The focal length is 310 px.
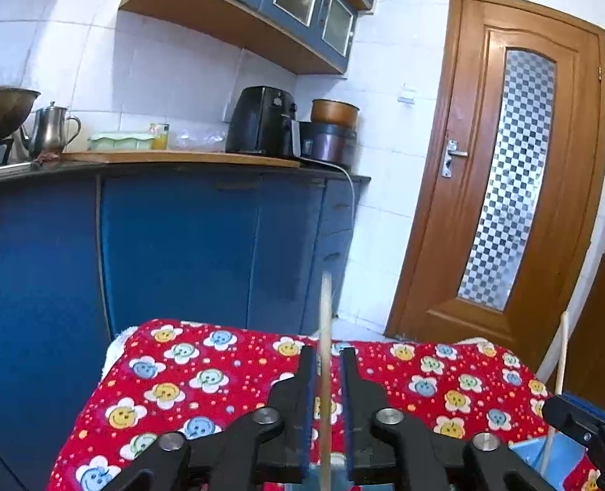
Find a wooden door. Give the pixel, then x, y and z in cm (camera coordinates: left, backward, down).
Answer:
[512, 182], at (-92.8, -113.7, -30.8)

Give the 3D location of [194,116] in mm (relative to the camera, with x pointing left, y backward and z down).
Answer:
(443, -1132, -531)

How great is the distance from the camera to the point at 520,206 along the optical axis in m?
1.13

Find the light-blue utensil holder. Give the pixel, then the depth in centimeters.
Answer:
(558, 457), 11.5 centimeters

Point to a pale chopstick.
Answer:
[325,413]

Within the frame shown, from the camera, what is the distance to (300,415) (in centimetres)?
7.5

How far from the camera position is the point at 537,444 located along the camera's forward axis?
0.389 feet

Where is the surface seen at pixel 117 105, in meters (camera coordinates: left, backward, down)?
(0.631, -0.835, -0.486)

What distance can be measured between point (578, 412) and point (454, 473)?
128mm

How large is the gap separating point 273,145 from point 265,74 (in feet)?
1.86

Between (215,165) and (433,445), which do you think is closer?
(433,445)

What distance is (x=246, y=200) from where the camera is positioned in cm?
81.1

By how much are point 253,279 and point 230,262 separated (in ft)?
0.44

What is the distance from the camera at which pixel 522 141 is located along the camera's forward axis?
3.536 feet

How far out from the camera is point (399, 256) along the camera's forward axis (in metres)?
1.47

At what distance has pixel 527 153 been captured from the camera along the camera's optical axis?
107.7 centimetres

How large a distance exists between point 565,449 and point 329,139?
1.33 m

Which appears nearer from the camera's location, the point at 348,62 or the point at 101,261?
the point at 101,261

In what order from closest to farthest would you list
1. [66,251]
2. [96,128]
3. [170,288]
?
[66,251] < [170,288] < [96,128]

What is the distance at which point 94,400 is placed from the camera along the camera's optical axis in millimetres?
225
